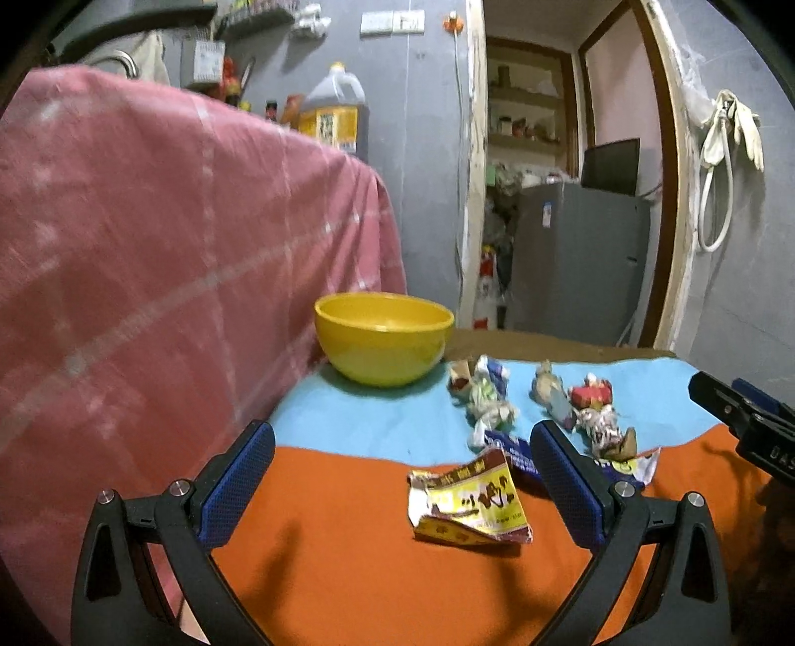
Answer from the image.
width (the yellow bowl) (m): 0.115
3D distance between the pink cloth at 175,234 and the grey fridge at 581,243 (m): 1.223
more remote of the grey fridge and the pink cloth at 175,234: grey fridge
